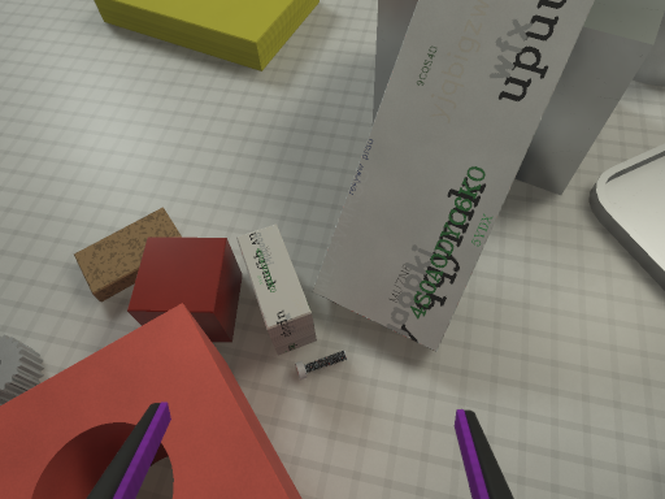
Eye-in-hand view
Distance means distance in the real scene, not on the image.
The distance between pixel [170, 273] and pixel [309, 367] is 9 cm.
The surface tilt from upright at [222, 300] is 0 degrees.
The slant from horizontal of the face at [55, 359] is 0 degrees.
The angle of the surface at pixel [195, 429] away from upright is 90 degrees.
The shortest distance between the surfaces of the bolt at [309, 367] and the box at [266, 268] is 1 cm.
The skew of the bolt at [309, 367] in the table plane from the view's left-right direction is 19 degrees.
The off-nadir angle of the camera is 31 degrees.
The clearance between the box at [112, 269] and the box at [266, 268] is 4 cm.
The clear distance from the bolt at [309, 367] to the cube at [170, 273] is 4 cm.
